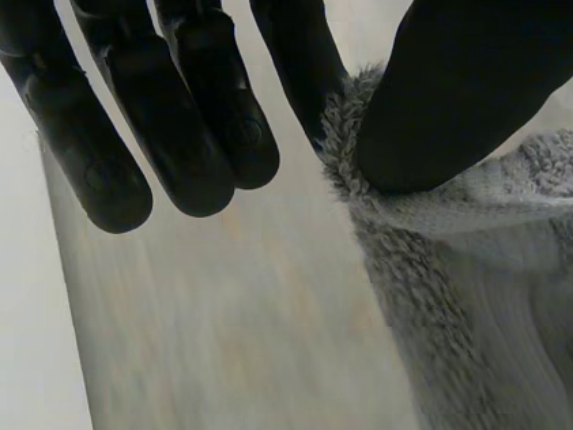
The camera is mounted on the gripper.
**Guess how far the point at (x=170, y=384) is from the lens. A rough figure will do.**
Maybe 582 mm.

**i need the depth for the point at (x=57, y=427)
A rough figure will do.**
533 mm or so.

**Of the two, the point at (x=15, y=392) and the point at (x=61, y=210), which is closest to the camera?**
That's the point at (x=15, y=392).

